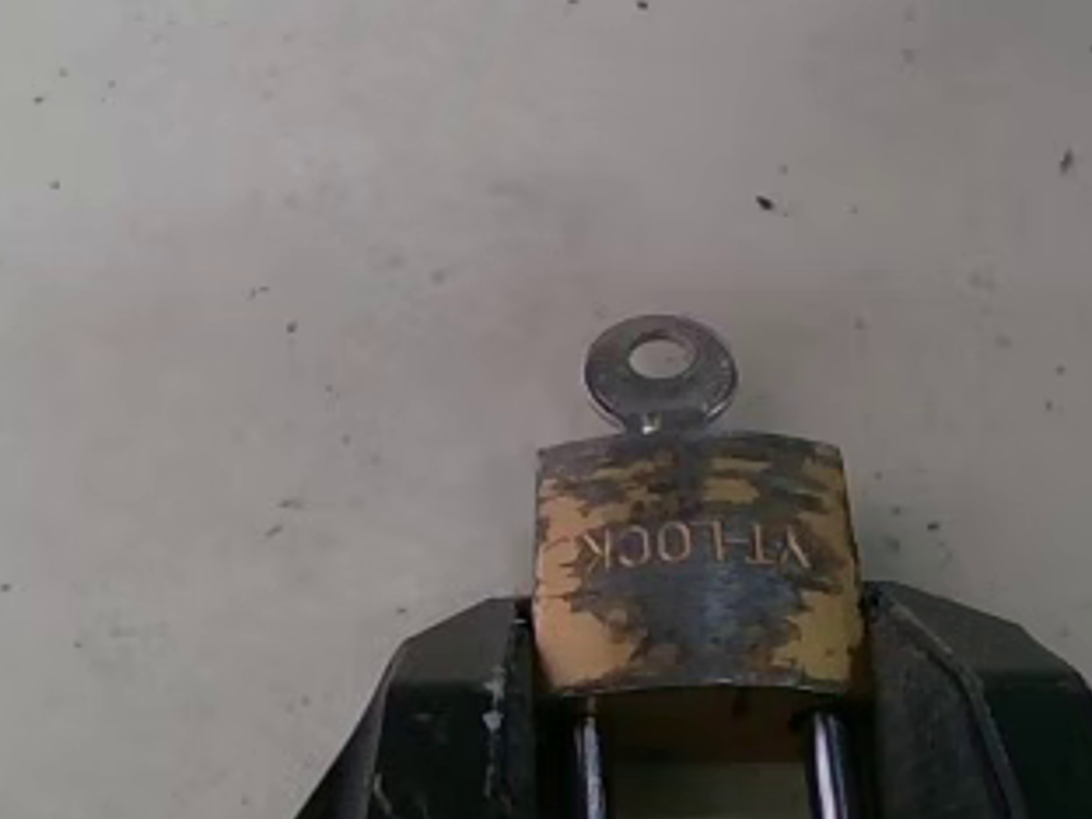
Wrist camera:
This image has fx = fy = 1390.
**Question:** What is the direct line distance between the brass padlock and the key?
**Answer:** The distance is about 0.023 m.

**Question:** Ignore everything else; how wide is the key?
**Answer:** That'd be about 0.012 m.

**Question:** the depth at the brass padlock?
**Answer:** Its depth is about 0.092 m.

